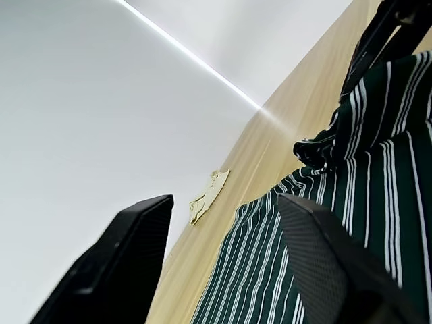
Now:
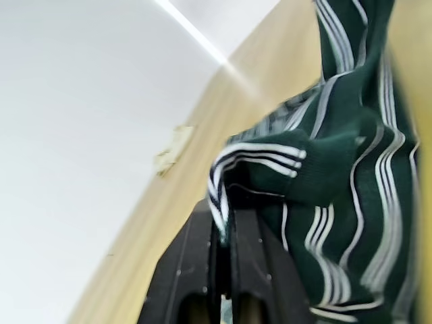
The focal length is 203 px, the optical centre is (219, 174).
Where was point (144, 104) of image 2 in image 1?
[182, 157]
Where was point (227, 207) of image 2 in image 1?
moved
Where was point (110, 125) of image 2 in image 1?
[149, 180]
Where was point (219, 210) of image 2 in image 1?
moved
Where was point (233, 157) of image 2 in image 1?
moved
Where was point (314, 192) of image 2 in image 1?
on the gripper
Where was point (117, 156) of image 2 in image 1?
hidden
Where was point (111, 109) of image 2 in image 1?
[151, 165]
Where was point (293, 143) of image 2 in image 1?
moved
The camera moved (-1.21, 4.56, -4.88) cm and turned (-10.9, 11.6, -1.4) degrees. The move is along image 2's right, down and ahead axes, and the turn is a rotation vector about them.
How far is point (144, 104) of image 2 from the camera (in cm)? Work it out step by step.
Same point in image 1: (182, 157)
Lens distortion: small
With the camera's turn undone = (182, 157) rotated by (10.9, -11.6, 1.4) degrees = (136, 113)
Parallax in y = 113 - 104 = 9 px, too small to triangulate
Estimated depth ≈ 73.7 cm
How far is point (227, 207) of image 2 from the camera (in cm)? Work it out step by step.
Same point in image 1: it moved, so can't triangulate
Estimated depth ≈ 7.0 cm
